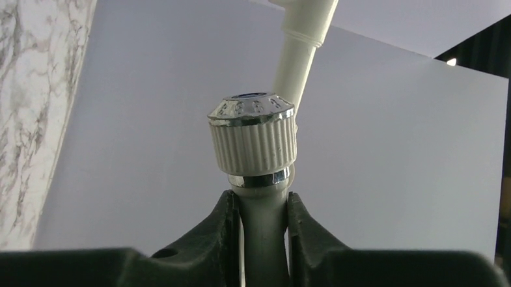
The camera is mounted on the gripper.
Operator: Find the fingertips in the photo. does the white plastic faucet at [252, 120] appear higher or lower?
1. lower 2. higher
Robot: 2
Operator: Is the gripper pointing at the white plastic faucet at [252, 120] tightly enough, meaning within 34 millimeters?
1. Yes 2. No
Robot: 2
